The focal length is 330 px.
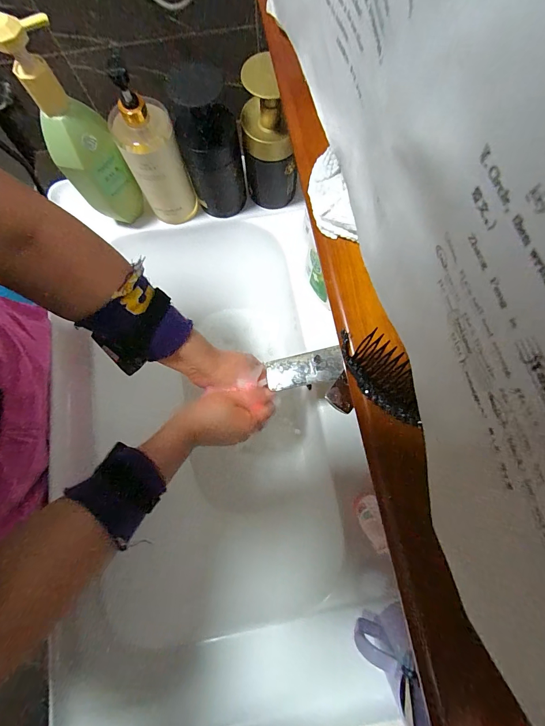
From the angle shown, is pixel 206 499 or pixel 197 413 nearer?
pixel 197 413

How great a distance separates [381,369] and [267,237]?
43.9cm

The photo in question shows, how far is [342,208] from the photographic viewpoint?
0.23 meters

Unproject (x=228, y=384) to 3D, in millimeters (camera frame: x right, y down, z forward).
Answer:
(-56, 26, 432)

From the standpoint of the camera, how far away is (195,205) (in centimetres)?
53.2

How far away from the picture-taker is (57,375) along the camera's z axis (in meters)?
0.51

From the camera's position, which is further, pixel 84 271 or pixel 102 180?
pixel 102 180

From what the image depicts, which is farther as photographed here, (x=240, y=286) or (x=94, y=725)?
(x=240, y=286)

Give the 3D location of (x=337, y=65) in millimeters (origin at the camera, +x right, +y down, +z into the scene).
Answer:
(25, -112, 117)

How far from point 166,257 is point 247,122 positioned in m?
0.27

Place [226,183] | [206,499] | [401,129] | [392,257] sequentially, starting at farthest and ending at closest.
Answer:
1. [206,499]
2. [226,183]
3. [392,257]
4. [401,129]

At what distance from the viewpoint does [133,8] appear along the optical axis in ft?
3.29

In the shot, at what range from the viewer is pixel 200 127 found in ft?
1.38

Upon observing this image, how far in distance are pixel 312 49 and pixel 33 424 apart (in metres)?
0.45

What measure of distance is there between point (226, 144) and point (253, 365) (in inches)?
12.27

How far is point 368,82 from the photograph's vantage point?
0.10 meters

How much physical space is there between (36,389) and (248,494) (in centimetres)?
35.8

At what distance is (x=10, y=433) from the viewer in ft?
1.25

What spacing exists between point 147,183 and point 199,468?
0.47 metres

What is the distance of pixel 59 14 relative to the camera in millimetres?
1059

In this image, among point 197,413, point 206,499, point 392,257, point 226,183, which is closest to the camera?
point 392,257

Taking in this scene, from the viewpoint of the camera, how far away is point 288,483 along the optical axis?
1.887 feet

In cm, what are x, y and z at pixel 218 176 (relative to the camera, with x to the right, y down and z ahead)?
(-8.1, -28.4, 48.5)
